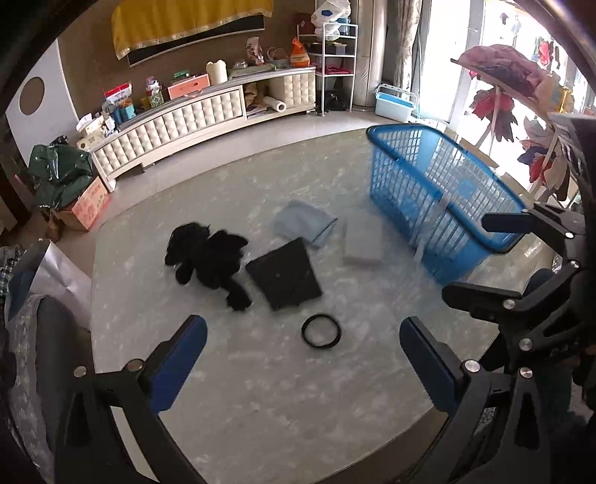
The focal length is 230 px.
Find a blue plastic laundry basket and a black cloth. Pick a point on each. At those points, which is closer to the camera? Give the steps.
Blue plastic laundry basket: pixel (433, 188), depth: about 22.5 cm
Black cloth: pixel (284, 274), depth: about 30.7 cm
Compare the depths: 22.5 < 30.7
Closer: blue plastic laundry basket
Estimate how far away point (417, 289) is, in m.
0.294
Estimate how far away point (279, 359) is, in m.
0.248
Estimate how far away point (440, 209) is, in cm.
22.3
